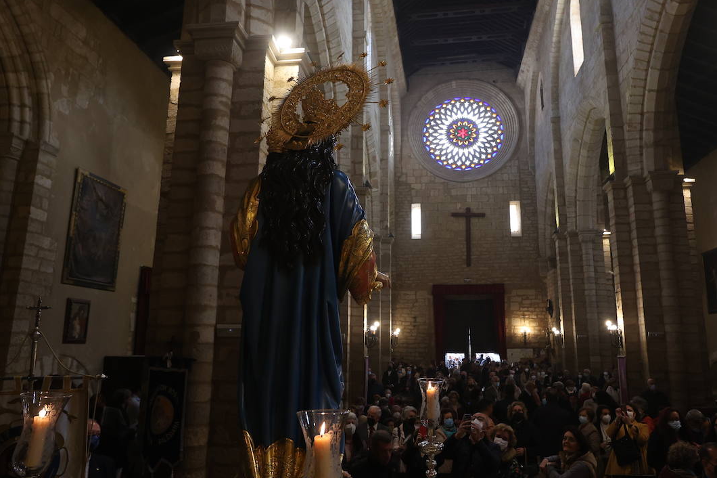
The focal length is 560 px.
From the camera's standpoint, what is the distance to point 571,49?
14.8 metres

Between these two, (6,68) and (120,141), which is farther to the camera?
(120,141)

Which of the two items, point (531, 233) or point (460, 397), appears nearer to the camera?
point (460, 397)

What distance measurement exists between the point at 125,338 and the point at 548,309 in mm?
13773

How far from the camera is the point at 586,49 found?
43.0ft

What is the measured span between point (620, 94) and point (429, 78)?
13673mm

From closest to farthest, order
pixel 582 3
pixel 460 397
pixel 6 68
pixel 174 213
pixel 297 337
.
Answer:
pixel 297 337 → pixel 174 213 → pixel 6 68 → pixel 460 397 → pixel 582 3

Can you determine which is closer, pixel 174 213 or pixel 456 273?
pixel 174 213

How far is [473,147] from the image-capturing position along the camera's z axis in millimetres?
22958

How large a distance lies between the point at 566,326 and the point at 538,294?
5.13 m

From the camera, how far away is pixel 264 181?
2749 mm

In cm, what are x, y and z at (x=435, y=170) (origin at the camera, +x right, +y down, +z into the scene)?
(315, -277, 2272)

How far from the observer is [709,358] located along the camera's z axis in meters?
14.7

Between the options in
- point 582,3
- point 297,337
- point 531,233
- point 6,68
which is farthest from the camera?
point 531,233

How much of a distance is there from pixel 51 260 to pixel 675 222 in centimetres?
1029

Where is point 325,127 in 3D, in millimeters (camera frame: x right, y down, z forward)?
(-156, -533, 2706)

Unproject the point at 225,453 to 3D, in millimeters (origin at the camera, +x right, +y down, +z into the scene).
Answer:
(-1238, 2010, 5401)

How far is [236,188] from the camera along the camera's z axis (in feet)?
19.4

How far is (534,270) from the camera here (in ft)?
69.7

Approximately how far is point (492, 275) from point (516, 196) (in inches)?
129

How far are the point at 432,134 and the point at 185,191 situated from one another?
60.7ft

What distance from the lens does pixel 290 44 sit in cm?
666

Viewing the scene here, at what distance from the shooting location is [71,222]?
366 inches
